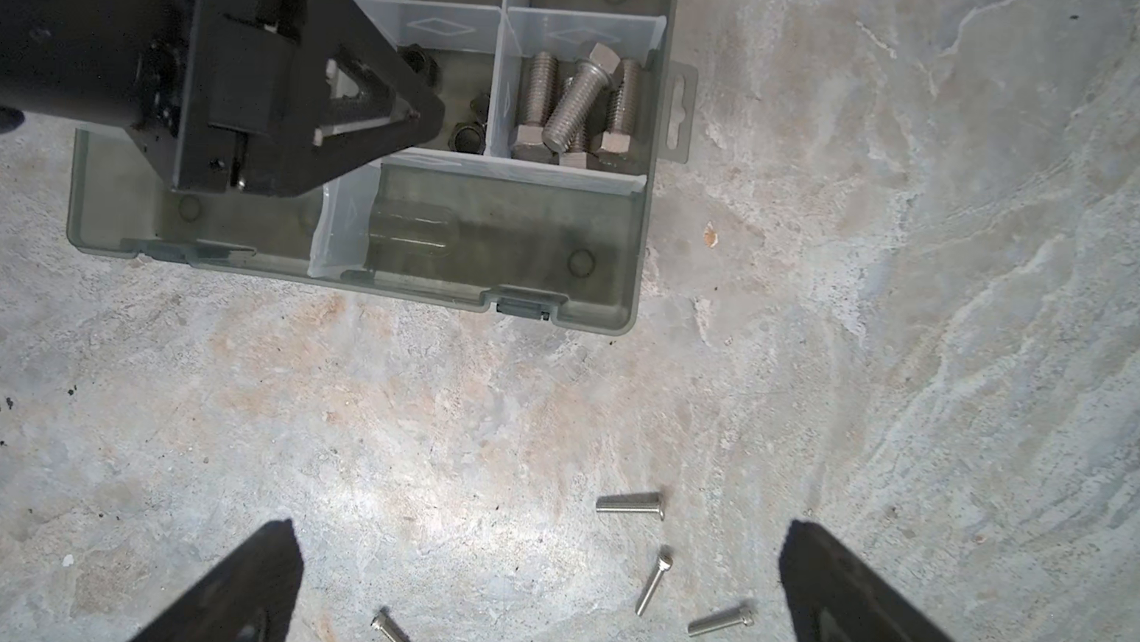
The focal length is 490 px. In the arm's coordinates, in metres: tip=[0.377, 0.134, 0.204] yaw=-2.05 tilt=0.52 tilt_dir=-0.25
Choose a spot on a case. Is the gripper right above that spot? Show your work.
Case: pixel (528, 236)
Going straight down, the gripper lands at: (573, 374)
Error right in the image ≈ -0.025 m
Error up in the image ≈ 0.073 m
Image right, in the arm's axes = (cos(yaw), sin(yaw)) = (cos(-2.05), sin(-2.05)) = (-0.461, -0.887)
Image up, in the arm's axes = (-sin(yaw), cos(yaw)) = (0.887, -0.461)
Move = error right × image right + error up × image up = -0.025 × (-0.461, -0.887) + 0.073 × (0.887, -0.461) = (0.076, -0.011) m
Target = tip + move = (0.377, 0.134) + (0.076, -0.011) = (0.453, 0.123) m
Length of the move = √(0.076² + (-0.011)²) = 0.077 m
Lined up (within 0.02 m)? 0.077 ≥ 0.02, so no
